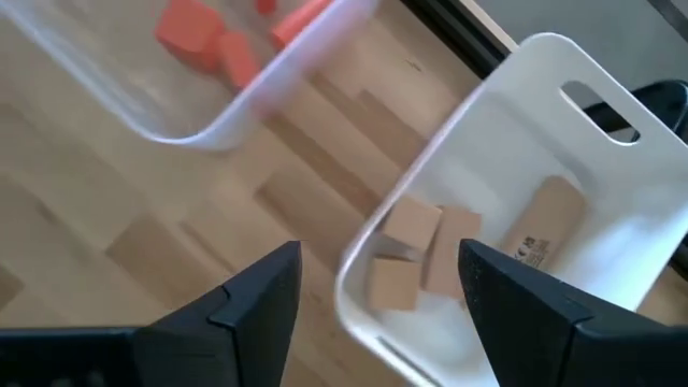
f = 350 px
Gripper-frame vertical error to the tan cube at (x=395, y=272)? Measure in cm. 6.8 down
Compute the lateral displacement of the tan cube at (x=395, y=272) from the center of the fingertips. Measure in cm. 1.8 to the right
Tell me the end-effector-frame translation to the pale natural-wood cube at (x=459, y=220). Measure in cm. 6.8 to the right, 5.0 down and 13.2 forward
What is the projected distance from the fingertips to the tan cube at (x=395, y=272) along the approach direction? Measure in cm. 9.4
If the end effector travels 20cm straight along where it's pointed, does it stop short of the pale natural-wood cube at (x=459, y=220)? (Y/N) N
